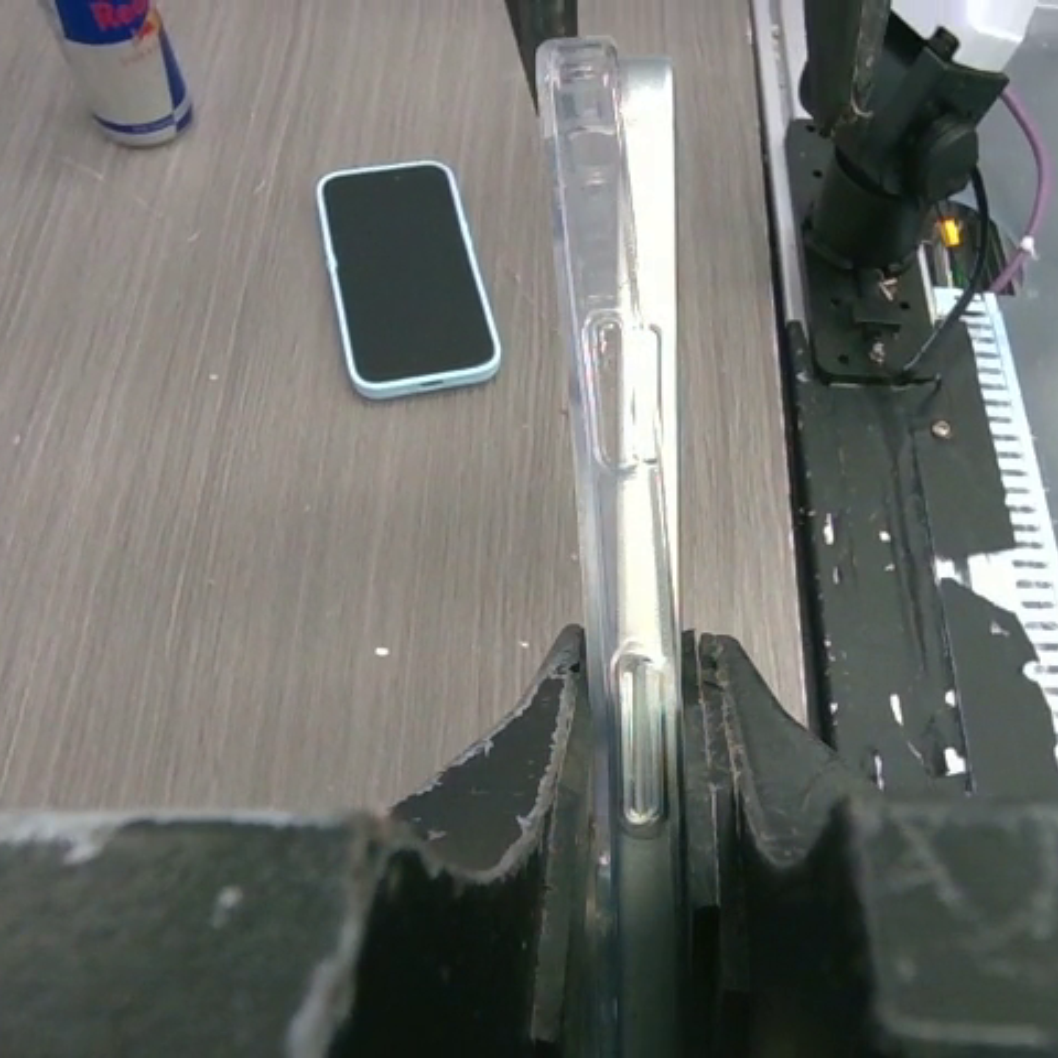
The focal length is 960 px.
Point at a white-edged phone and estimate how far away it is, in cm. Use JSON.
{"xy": [415, 320], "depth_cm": 49.3}
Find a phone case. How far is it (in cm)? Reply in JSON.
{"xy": [481, 373], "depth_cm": 48.6}
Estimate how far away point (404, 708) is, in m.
0.41
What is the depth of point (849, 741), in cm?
42.8
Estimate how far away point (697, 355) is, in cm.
51.8
